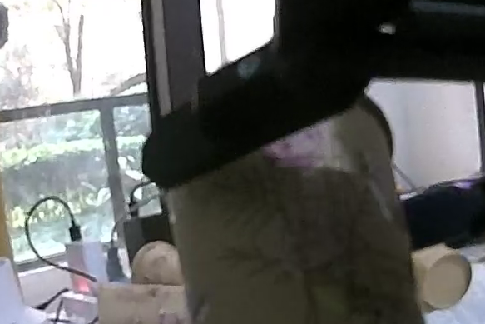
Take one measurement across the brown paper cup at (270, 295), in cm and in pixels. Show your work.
Actual size ≈ 4.9 cm
Edges: (192, 312), (411, 266)
Size in pixels = sqrt((411 - 192)^2 + (312 - 266)^2) = 224 px
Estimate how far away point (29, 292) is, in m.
0.565
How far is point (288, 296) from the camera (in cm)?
9.9
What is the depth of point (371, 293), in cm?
10.1
